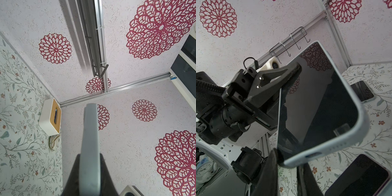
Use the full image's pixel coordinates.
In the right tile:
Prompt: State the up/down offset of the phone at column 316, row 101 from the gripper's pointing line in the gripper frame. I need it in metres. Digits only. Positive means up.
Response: +0.040

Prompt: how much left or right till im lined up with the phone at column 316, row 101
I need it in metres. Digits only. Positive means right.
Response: +0.025

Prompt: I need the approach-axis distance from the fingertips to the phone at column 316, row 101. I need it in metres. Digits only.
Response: 0.020

